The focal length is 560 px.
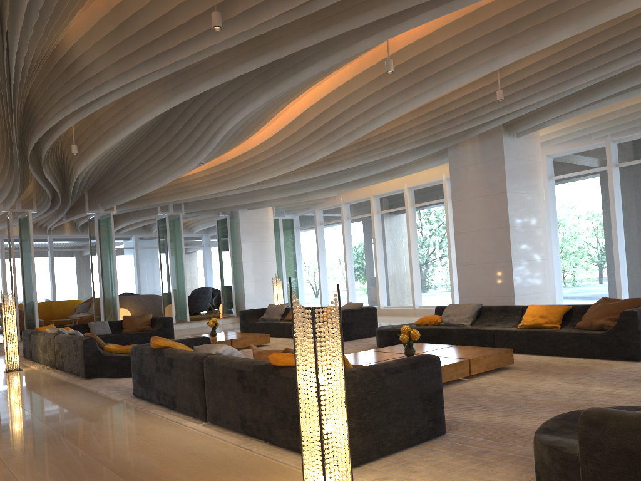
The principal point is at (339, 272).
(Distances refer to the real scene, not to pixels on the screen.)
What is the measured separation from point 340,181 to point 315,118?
4.29m

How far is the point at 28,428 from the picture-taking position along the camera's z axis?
5.12 meters

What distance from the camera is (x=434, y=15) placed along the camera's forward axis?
16.9ft

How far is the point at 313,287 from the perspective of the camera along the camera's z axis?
19.0 m

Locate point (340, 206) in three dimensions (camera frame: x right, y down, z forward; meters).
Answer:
(0.02, -2.09, 17.69)

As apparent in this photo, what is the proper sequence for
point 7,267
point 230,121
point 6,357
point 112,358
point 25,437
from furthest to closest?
point 7,267
point 6,357
point 230,121
point 112,358
point 25,437

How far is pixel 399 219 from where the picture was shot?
51.5 ft

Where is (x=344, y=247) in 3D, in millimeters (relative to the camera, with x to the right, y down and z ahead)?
(152, -774, 17279)

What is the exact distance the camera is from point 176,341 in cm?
640

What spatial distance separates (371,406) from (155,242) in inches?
852

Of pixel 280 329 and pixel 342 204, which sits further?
pixel 342 204

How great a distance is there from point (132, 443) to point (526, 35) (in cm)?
562

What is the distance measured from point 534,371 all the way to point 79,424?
4.62 metres

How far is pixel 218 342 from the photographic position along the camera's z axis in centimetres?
963

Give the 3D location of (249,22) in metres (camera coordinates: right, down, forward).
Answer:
(-0.82, -2.28, 5.05)

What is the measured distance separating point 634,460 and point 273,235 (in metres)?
16.5

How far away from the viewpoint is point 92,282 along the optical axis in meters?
15.6

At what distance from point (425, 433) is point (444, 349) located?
9.91 feet

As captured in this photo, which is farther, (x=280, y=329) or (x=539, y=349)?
(x=280, y=329)

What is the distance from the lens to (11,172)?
11418 millimetres

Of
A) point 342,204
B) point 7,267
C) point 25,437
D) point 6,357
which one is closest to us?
point 25,437

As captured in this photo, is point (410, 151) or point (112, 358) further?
point (410, 151)

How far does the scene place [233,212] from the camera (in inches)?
694
